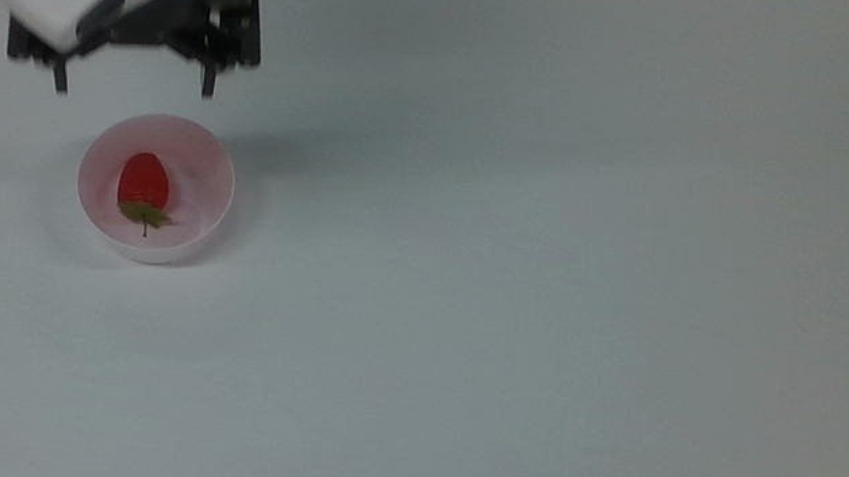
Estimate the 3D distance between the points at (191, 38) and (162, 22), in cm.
7.6
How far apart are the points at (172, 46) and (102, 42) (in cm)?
4.1
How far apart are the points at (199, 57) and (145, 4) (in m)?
0.096
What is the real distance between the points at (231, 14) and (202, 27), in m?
0.031
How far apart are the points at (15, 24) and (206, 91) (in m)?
0.137
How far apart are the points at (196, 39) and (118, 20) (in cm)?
8.7
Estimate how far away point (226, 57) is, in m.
0.743
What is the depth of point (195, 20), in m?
0.694
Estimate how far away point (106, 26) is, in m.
0.655
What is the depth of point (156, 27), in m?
0.653
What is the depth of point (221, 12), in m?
0.699
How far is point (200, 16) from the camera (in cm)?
69.1
